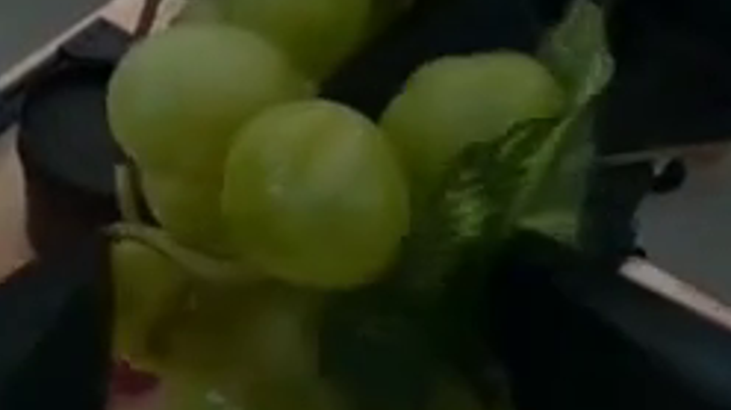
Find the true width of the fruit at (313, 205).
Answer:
About 2.0 centimetres across.
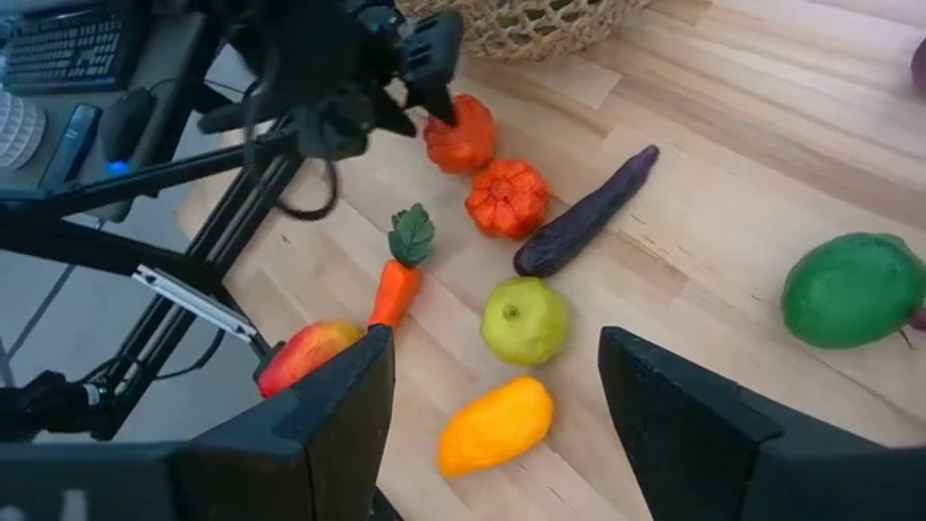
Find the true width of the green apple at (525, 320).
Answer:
About 6.9 centimetres across.
